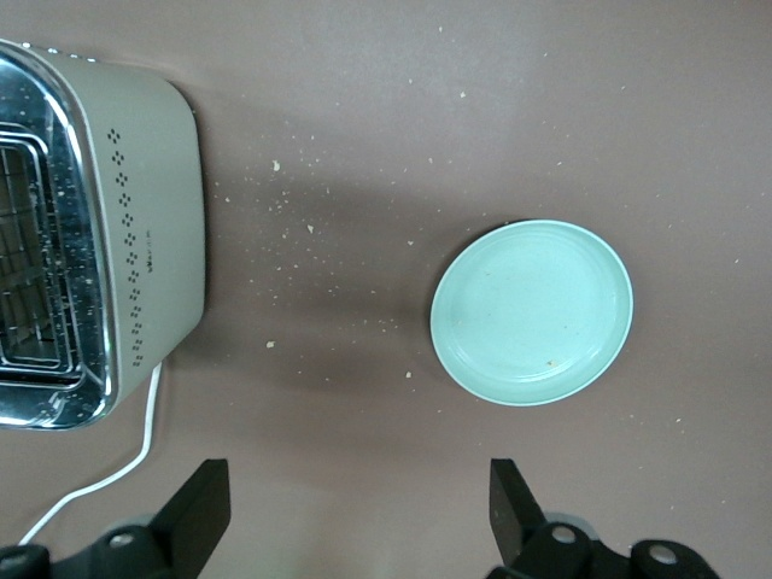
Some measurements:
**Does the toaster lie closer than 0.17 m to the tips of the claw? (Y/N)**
N

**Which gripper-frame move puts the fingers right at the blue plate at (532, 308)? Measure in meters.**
right 0.156 m, up 0.021 m and forward 0.319 m

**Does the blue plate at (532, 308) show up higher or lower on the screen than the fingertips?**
higher

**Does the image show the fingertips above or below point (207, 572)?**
above

